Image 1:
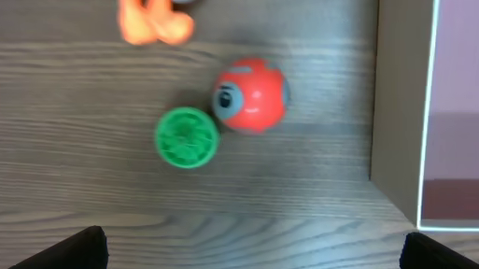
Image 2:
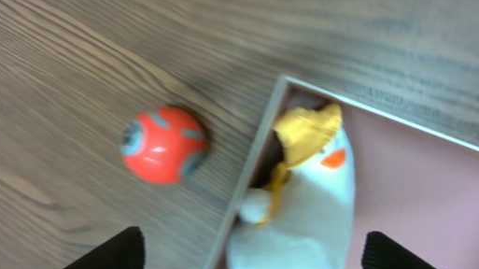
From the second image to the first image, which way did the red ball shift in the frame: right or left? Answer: right
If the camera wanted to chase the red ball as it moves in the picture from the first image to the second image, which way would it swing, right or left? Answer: left
